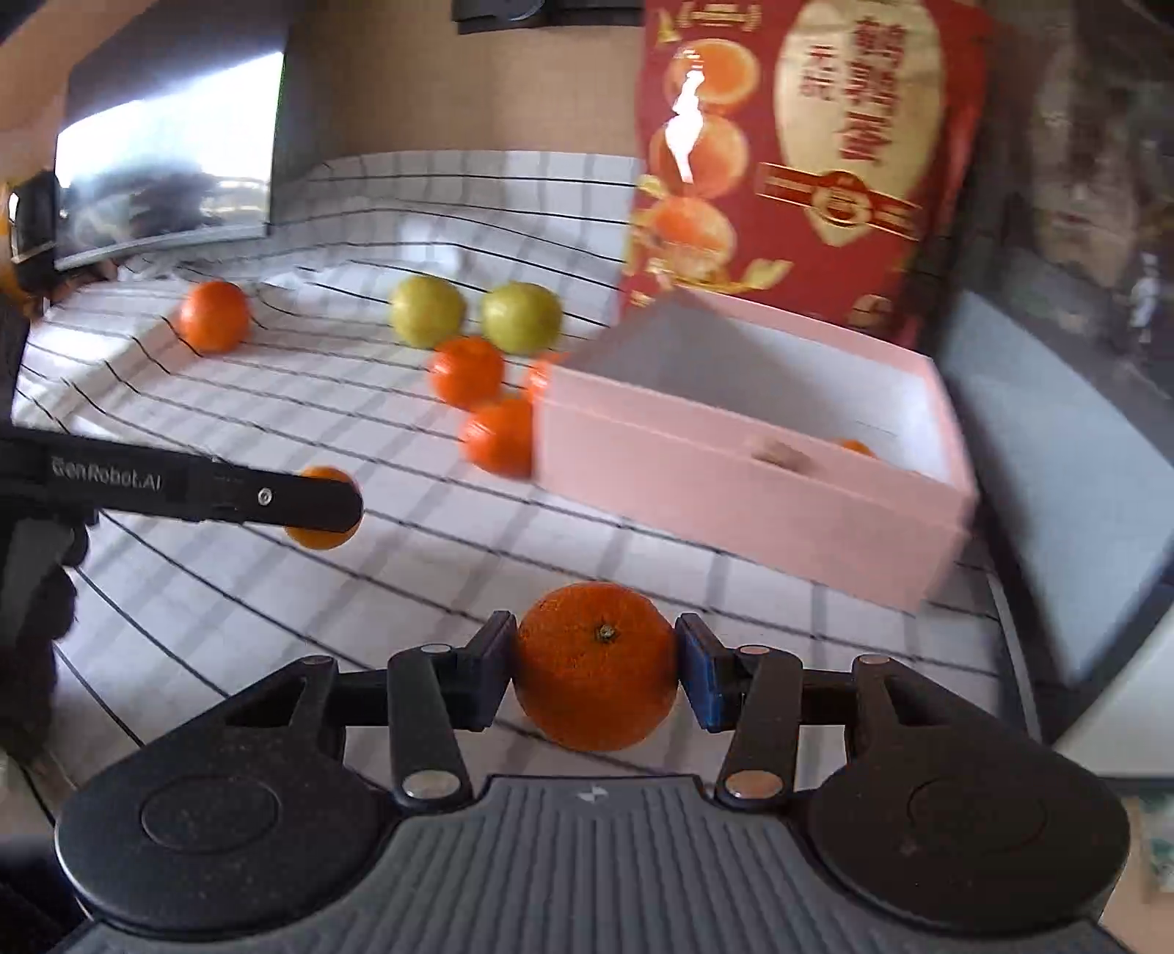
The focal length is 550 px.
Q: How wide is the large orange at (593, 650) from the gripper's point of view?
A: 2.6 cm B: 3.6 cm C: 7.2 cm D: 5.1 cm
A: B
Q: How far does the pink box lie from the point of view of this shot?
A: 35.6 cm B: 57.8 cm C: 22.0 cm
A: C
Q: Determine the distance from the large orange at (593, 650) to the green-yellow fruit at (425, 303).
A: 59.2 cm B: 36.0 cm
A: B
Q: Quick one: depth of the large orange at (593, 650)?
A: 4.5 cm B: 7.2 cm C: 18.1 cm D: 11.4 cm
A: D
